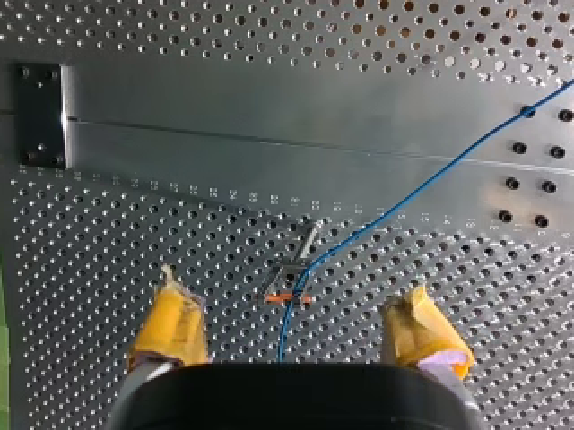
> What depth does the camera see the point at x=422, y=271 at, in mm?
approximately 504 mm
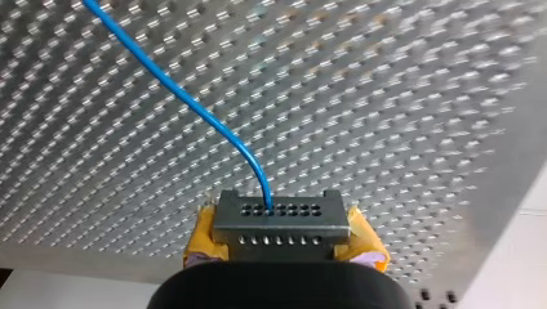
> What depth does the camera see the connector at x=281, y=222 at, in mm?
approximately 127 mm
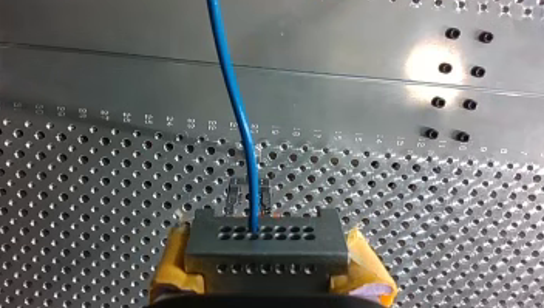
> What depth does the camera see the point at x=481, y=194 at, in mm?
approximately 466 mm
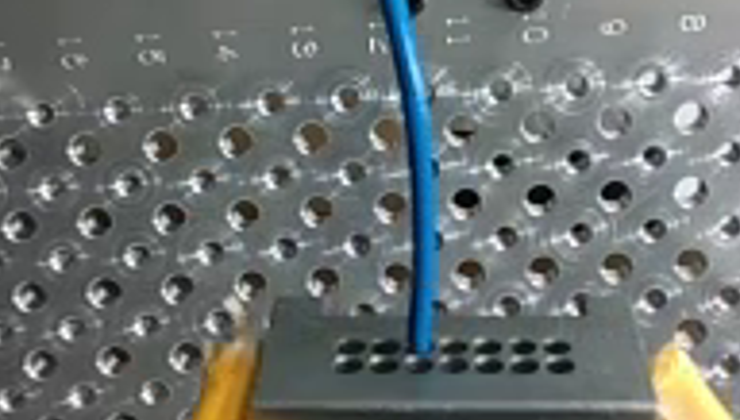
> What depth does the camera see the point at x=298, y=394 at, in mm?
approximately 128 mm
